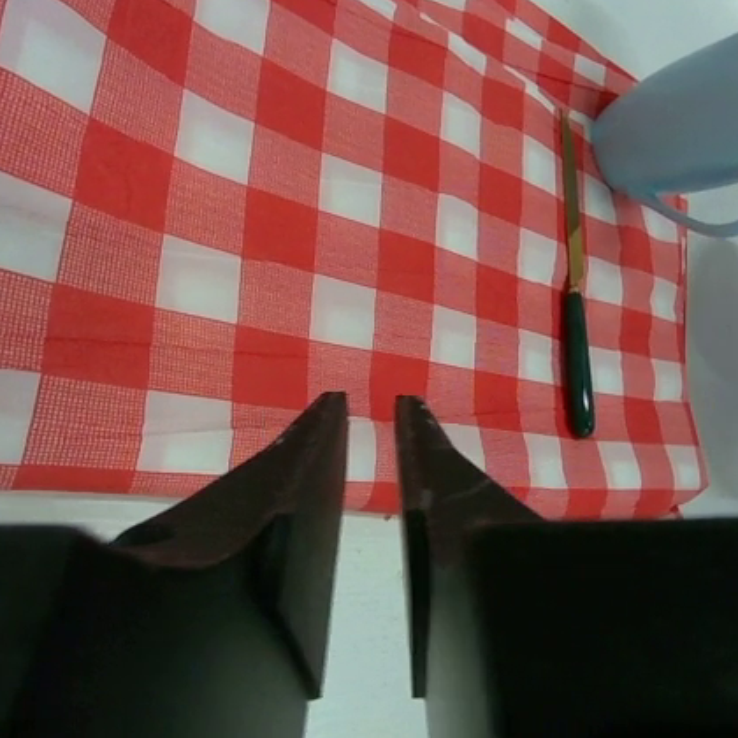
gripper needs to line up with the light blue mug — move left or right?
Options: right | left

right

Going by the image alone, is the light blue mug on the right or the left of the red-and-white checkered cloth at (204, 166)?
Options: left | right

right

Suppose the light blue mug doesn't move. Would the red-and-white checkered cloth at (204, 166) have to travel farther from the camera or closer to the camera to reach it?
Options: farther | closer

farther

